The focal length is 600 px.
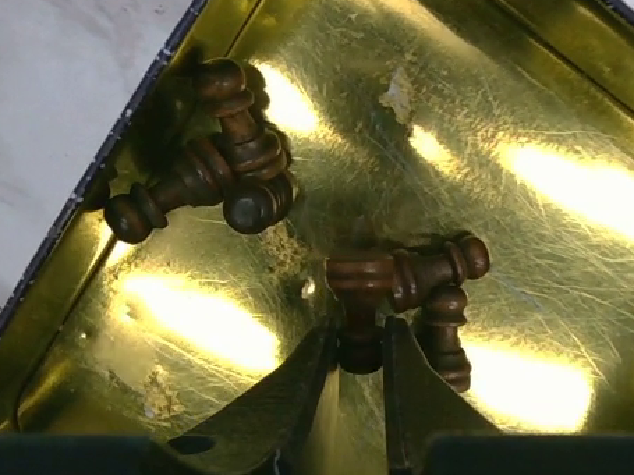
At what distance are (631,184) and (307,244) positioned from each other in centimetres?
8.8

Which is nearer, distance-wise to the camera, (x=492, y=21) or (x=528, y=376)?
(x=492, y=21)

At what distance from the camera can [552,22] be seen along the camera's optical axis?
14.0cm

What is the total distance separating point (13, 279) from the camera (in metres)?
0.172

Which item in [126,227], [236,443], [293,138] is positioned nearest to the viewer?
[236,443]

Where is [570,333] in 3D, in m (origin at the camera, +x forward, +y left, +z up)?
(0.163, -0.072, -0.027)

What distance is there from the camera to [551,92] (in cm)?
14.9

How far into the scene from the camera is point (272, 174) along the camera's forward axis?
14.3cm

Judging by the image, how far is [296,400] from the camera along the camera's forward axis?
9.2 cm

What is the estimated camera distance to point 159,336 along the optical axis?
170 millimetres

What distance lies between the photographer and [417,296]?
0.471 ft

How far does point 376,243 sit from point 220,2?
0.237 ft

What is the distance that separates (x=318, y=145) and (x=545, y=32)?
0.063 meters

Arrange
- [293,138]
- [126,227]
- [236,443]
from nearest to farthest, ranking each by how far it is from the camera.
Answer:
[236,443] < [126,227] < [293,138]

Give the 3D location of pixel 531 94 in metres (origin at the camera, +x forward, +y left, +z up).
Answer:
(0.149, -0.055, 0.037)

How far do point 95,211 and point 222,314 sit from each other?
47mm

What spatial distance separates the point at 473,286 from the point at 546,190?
0.033 meters

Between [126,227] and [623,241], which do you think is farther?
[623,241]

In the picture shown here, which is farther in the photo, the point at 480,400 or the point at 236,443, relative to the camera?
the point at 480,400

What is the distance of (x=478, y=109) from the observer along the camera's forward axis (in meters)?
0.151

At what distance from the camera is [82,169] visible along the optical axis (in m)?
0.165

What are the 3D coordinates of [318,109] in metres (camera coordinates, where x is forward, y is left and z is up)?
(0.154, -0.001, 0.032)

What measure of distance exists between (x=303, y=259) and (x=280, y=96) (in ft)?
0.139
